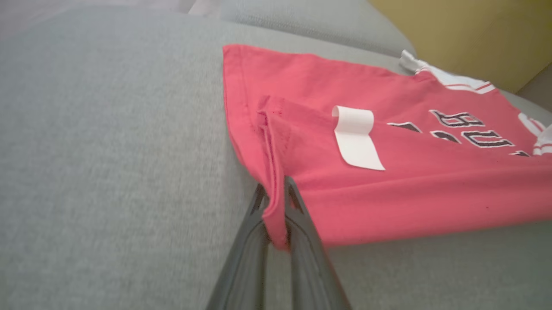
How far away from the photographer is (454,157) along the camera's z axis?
0.560 feet

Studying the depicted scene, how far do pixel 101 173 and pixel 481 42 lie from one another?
790 mm

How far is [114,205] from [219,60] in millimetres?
175

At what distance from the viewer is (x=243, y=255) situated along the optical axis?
6.3 centimetres

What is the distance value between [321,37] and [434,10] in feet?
1.310

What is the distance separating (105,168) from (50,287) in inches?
2.62

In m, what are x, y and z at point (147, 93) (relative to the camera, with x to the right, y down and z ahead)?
(-0.106, -0.059, 0.172)

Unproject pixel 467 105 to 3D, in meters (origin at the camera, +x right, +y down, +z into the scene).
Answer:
(0.245, -0.076, 0.260)

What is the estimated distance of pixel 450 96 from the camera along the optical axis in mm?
266

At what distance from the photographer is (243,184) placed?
14.0 cm

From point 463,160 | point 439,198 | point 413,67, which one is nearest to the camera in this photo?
point 439,198

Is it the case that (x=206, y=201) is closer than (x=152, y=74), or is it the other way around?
(x=206, y=201)

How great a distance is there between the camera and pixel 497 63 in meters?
0.520

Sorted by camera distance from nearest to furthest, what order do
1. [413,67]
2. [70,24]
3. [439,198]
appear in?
[439,198], [70,24], [413,67]

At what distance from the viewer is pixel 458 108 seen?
24.9cm

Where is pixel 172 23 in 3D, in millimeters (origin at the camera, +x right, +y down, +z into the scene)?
(-138, -189, 274)

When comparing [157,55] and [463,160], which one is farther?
[157,55]

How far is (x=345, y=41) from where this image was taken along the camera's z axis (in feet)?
1.717

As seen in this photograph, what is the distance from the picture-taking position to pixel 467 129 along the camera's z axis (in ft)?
0.722

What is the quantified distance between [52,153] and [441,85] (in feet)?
1.330

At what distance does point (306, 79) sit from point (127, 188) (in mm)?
182

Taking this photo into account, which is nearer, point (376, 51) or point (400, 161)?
point (400, 161)

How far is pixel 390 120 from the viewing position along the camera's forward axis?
7.93 inches
